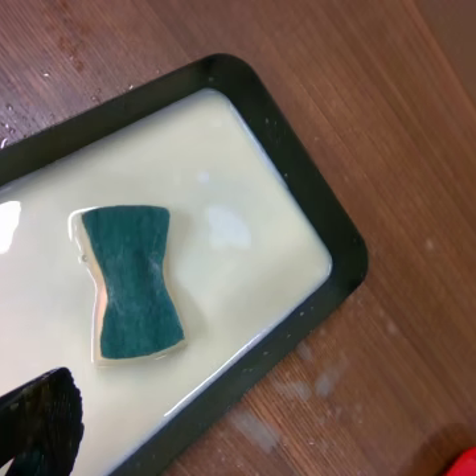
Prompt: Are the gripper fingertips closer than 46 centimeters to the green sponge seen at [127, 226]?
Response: Yes.

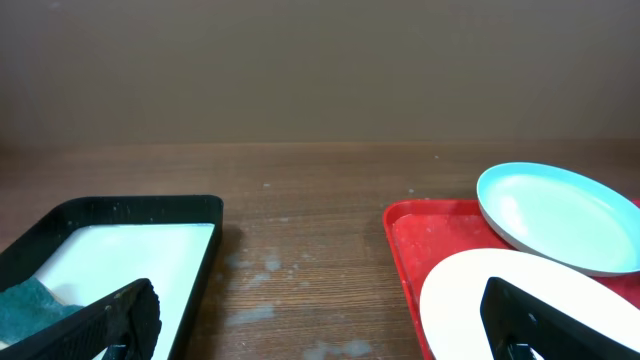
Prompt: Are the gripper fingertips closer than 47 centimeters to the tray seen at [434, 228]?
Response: Yes.

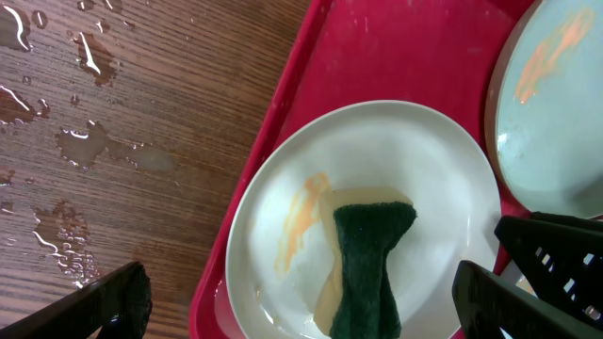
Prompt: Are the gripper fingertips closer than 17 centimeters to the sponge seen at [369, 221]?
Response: Yes.

